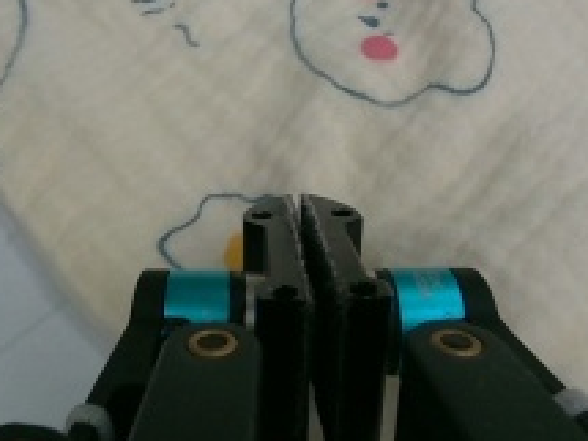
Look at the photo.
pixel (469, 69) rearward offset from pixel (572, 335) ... 2.7 cm
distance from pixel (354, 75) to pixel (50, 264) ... 7.8 cm
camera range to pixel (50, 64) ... 13.7 cm
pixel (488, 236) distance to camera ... 12.0 cm
